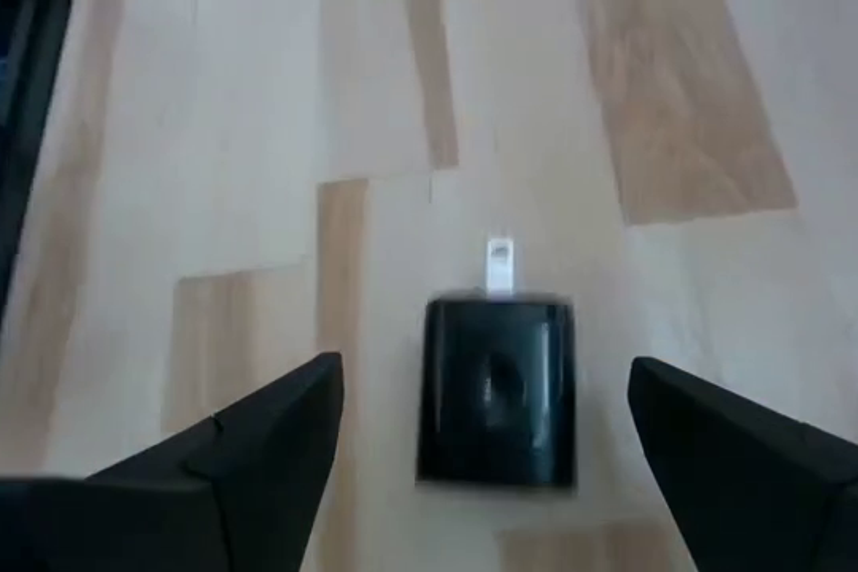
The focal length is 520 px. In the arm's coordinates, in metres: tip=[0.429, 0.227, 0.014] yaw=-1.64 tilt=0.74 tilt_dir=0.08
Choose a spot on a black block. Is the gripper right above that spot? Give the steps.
Black block: at (498, 390)
Spot straight below the gripper: (490, 376)
Offset right in the image ≈ 0.002 m
Offset up in the image ≈ -0.004 m
Image right, in the arm's axes = (cos(yaw), sin(yaw)) = (cos(-1.64), sin(-1.64)) = (-0.069, -0.998)
Image up, in the arm's axes = (-sin(yaw), cos(yaw)) = (0.998, -0.069)
Move = offset right · image right + offset up · image up = 0.002 · (-0.069, -0.998) + (-0.004) · (0.998, -0.069) = (-0.004, -0.002) m
New position = tip + move = (0.429, 0.227) + (-0.004, -0.002) = (0.425, 0.225) m
Distance to move = √((-0.004)² + (-0.002)²) = 0.004 m
Lined up (within 0.02 m)? 0.004 < 0.02, so yes
